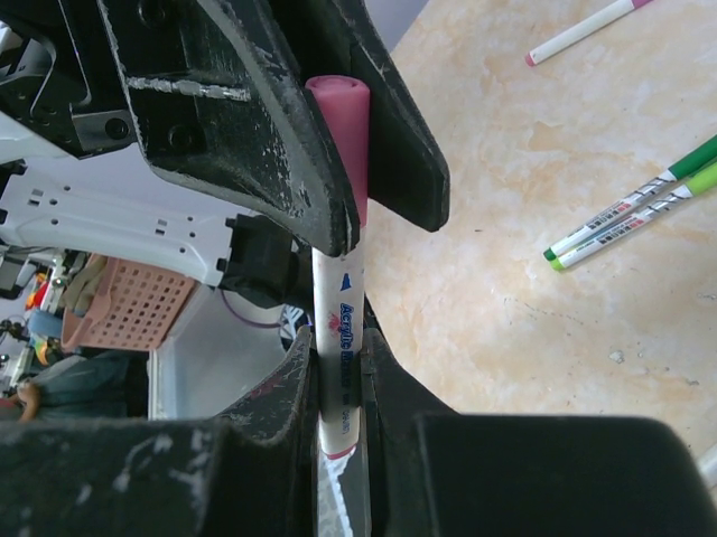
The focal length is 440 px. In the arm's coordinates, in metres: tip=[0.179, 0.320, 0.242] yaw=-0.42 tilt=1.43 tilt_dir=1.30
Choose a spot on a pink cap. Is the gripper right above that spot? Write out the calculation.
Pink cap: at (342, 97)
Going straight down, the gripper lands at: (599, 417)
Offset right in the image ≈ 0.061 m (as if seen from straight overhead; perspective puts the point's pixel left of the landing spot)
Offset up in the image ≈ 0.012 m
Image right, in the arm's axes = (cos(yaw), sin(yaw)) = (cos(-0.42), sin(-0.42)) = (0.913, -0.408)
Image up, in the arm's axes = (-sin(yaw), cos(yaw)) = (0.408, 0.913)
Move = offset right × image right + offset up × image up = 0.061 × (0.913, -0.408) + 0.012 × (0.408, 0.913) = (0.061, -0.014) m
New position = tip + move = (0.179, 0.320) + (0.061, -0.014) = (0.240, 0.306) m
Distance to move = √(0.061² + (-0.014)²) = 0.063 m
Lined up (within 0.02 m)? 0.063 ≥ 0.02, so no
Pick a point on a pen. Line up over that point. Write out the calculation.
Pen: at (702, 181)
Going straight down, the gripper lands at: (599, 417)
Offset right in the image ≈ 0.102 m
Offset up in the image ≈ 0.131 m
Image right, in the arm's axes = (cos(yaw), sin(yaw)) = (cos(-0.42), sin(-0.42)) = (0.913, -0.408)
Image up, in the arm's axes = (-sin(yaw), cos(yaw)) = (0.408, 0.913)
Move = offset right × image right + offset up × image up = 0.102 × (0.913, -0.408) + 0.131 × (0.408, 0.913) = (0.147, 0.078) m
New position = tip + move = (0.179, 0.320) + (0.147, 0.078) = (0.326, 0.398) m
Distance to move = √(0.147² + 0.078²) = 0.166 m
Lined up before the move (within 0.02 m)? 0.166 ≥ 0.02, so no
